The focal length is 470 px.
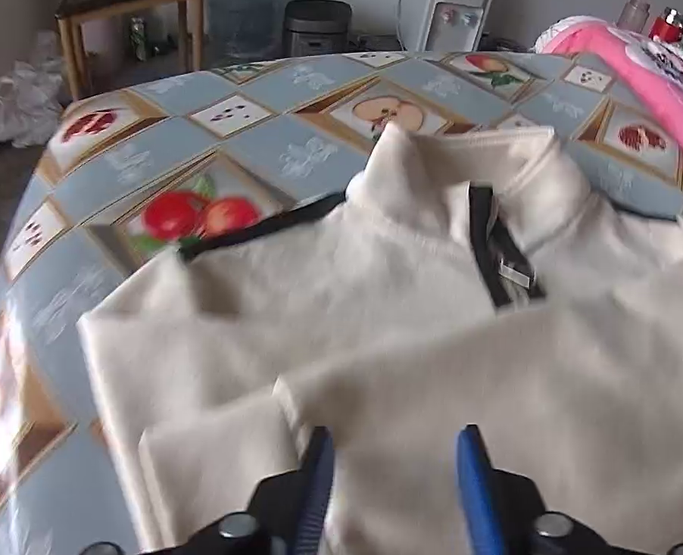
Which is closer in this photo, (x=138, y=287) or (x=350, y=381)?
(x=350, y=381)

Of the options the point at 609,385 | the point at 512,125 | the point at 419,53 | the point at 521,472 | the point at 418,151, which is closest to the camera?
the point at 521,472

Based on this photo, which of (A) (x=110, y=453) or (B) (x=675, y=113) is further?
(B) (x=675, y=113)

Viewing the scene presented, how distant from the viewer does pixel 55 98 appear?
1.15 meters

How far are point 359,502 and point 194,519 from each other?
0.07m

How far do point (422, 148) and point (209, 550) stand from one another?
311mm

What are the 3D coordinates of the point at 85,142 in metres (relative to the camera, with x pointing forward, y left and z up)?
(0.369, 0.236, 0.127)

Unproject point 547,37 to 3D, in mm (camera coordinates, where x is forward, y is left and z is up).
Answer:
(696, -351, 442)

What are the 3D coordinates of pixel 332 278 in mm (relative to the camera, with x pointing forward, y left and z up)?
(271, 5, 0)

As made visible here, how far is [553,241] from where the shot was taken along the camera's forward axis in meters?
0.31

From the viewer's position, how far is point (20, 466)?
0.19m

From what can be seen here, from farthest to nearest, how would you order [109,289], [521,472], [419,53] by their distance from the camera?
[419,53] → [109,289] → [521,472]

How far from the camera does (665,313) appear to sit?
10.30 inches

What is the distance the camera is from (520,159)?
0.34 metres

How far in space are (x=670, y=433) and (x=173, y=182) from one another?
374mm

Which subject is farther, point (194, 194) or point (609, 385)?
point (194, 194)

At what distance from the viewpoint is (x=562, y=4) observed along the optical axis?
1.68 m

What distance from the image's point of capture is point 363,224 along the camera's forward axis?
295 mm

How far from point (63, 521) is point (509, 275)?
29.1 centimetres

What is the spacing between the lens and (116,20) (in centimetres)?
134.4

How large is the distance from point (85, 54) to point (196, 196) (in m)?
1.33

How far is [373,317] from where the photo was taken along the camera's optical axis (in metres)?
0.25

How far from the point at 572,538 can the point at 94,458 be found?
0.21 meters
